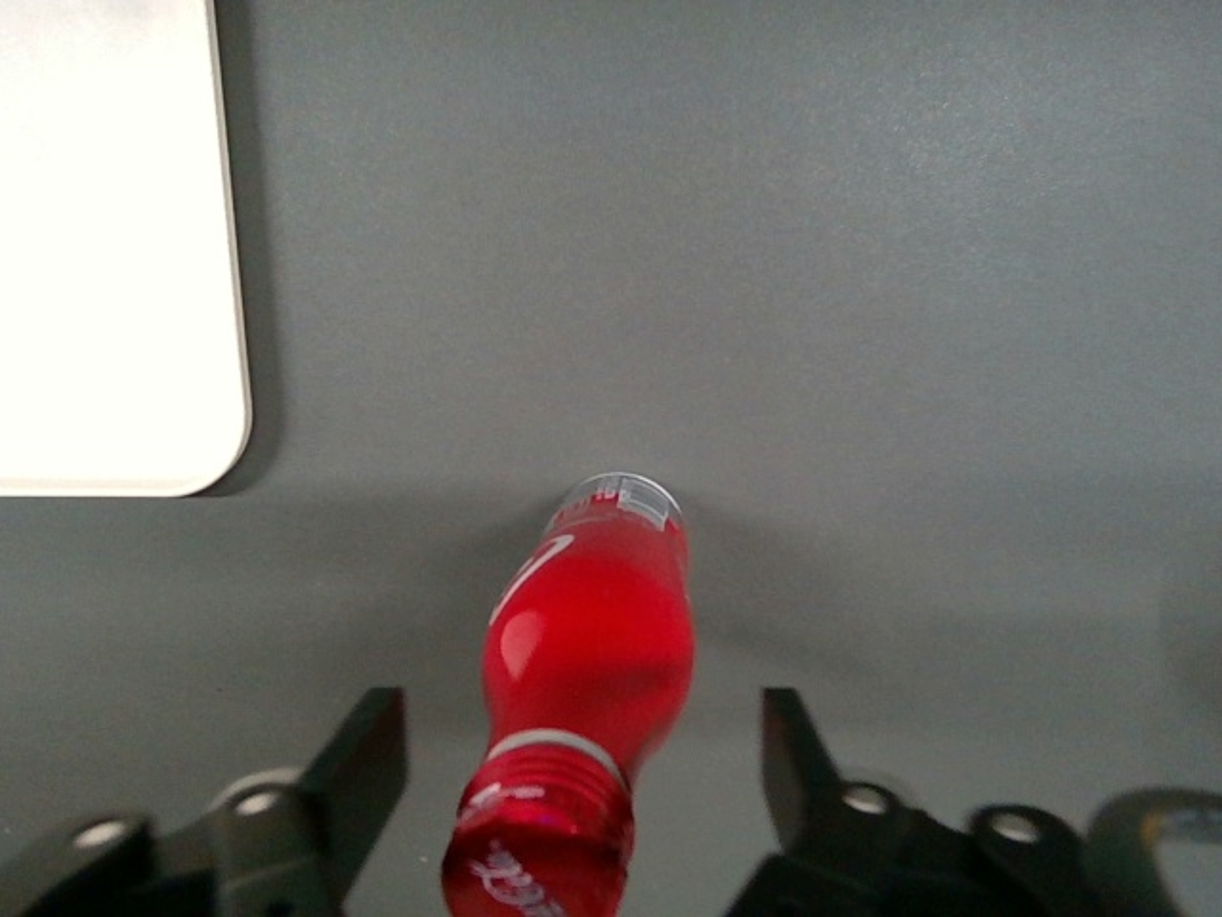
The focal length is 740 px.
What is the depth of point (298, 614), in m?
0.29
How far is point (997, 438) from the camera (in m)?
0.27
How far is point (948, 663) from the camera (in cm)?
29.0
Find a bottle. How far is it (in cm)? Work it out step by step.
Location: (587, 650)
Endpoints: (483, 683), (673, 720)
Apparent size = √((673 − 483)² + (720 − 683)²) = 194 px
Actual size ≈ 4.0 cm
Depth = focal length × actual size ÷ apparent size = 740 × 4.0 ÷ 194 = 15.3 cm
